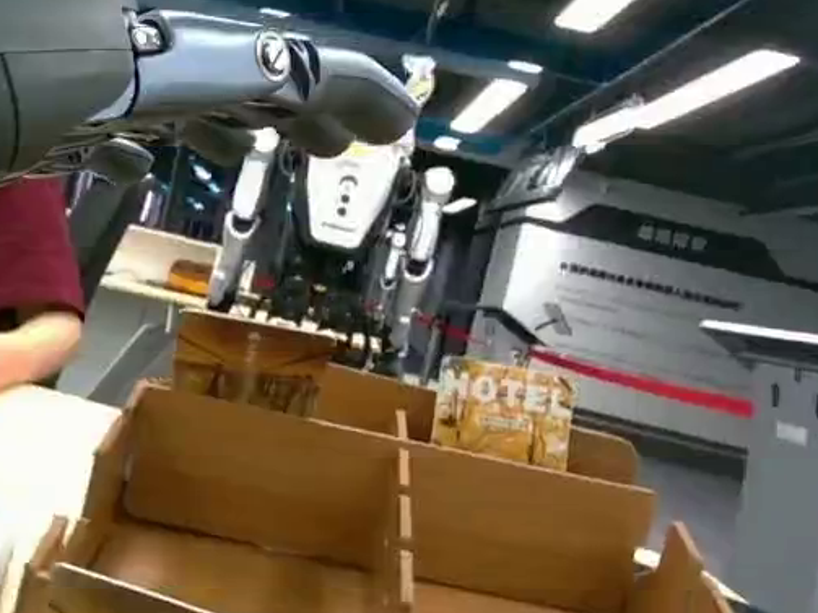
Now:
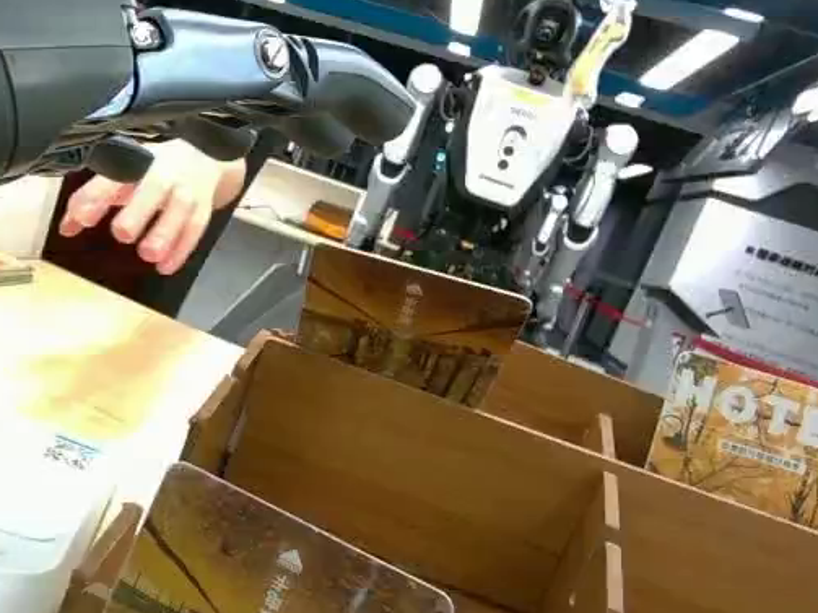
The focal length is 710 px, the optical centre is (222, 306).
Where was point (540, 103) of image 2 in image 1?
[366, 154]
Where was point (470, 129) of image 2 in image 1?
[309, 182]
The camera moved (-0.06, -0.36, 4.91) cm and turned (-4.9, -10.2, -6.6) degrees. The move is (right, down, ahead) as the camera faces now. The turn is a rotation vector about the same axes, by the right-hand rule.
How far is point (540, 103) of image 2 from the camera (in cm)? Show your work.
In image 1: (366, 154)
Lens distortion: small
Without the rotation = (366, 154) rotated by (4.9, 10.2, 6.6) degrees = (531, 105)
Parallax in x = 531 - 540 = -9 px, too small to triangulate
Depth by eye ≈ 198.0 cm
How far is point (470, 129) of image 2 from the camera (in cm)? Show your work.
In image 1: (309, 182)
Lens distortion: small
Without the rotation = (309, 182) rotated by (4.9, 10.2, 6.6) degrees = (463, 131)
Parallax in x = 463 - 470 = -7 px, too small to triangulate
Depth by eye ≈ 206.2 cm
